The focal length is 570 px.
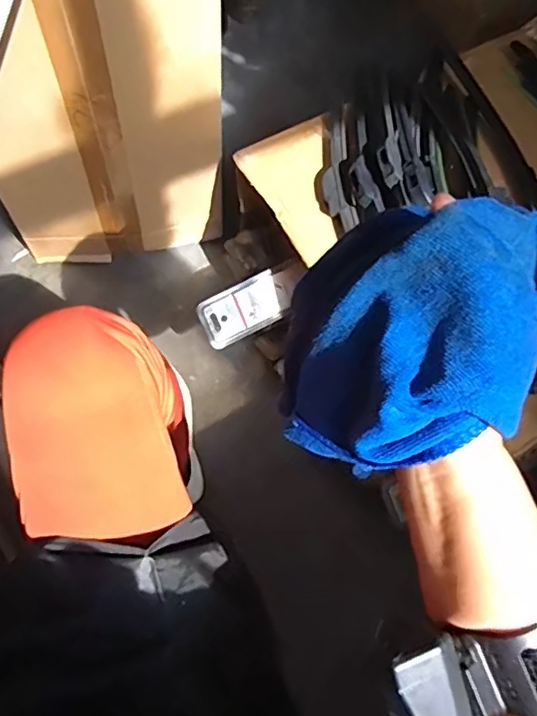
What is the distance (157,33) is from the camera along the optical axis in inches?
23.72

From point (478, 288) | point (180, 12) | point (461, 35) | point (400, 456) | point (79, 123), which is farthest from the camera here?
point (461, 35)

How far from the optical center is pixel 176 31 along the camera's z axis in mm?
611

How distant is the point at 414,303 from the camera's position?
266mm

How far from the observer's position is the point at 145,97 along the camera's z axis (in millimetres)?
677

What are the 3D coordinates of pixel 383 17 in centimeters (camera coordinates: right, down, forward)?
(24.3, -72.9, 117.6)

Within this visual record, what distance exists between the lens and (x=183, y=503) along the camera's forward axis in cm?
44.8

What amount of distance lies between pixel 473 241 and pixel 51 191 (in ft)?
2.304

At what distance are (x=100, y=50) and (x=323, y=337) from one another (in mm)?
498

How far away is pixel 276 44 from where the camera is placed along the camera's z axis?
1.242 meters

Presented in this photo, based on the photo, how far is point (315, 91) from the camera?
119.5 centimetres

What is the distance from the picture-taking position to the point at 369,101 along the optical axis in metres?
0.786

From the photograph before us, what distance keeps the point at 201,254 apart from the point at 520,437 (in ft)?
1.972

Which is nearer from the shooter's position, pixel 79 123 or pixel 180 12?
pixel 180 12

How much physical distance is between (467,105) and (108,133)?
0.506m

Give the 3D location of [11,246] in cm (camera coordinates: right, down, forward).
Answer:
(-45.5, -19.9, 97.6)

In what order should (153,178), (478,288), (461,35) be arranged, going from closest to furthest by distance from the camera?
1. (478,288)
2. (153,178)
3. (461,35)

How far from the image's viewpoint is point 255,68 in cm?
119.3

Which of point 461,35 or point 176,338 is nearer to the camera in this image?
point 176,338

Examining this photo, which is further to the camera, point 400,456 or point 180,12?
point 180,12

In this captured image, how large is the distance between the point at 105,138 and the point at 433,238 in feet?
1.978

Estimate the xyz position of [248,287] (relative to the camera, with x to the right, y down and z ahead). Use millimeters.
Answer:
(-31, -105, 818)

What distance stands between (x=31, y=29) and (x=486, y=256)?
1.852 feet
